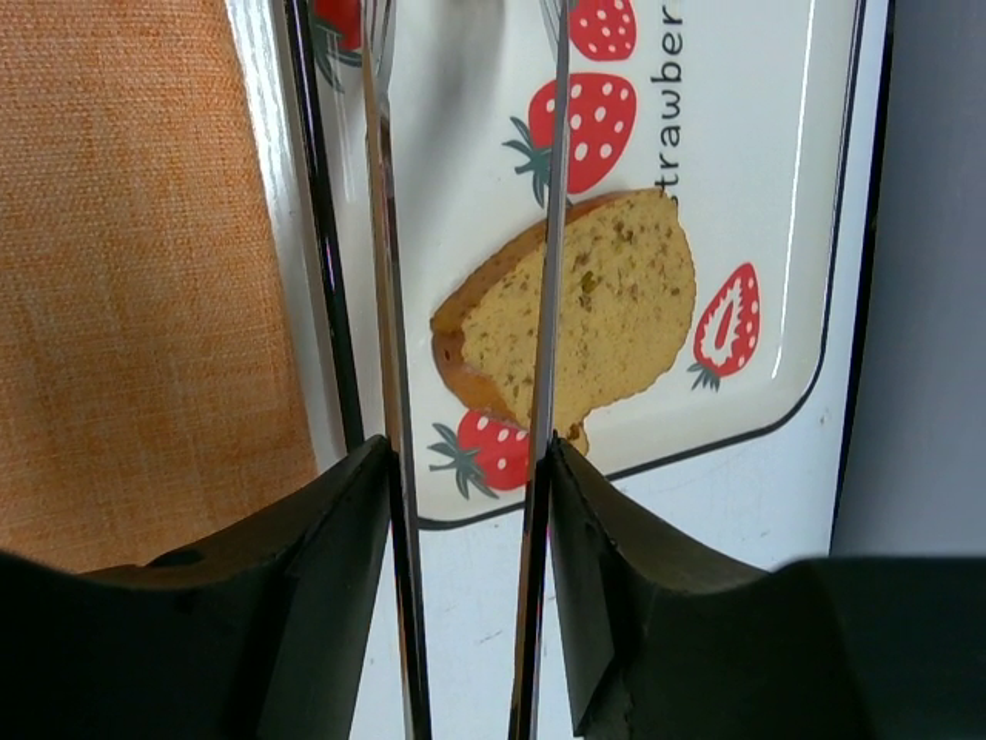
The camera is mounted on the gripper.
Q1. what's the side-to-side gap from the fingers to the cake slice at <627, 273>
[a] 0.06 m left
[b] 0.06 m right
A1. b

Q2. What's the left-right separation from the fingertips to the plate at <714, 104>?
[a] 0.11 m left
[b] 0.11 m right
A2. b

